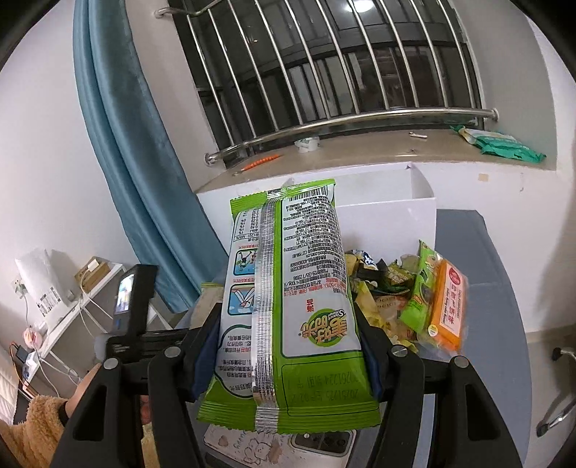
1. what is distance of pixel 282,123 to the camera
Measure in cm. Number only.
97.1
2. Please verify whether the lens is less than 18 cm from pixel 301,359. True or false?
true
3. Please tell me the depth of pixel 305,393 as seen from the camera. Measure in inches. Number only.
2.8
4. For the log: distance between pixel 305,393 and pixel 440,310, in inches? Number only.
8.6
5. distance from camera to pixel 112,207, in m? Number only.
0.784
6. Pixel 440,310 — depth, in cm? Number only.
20.5
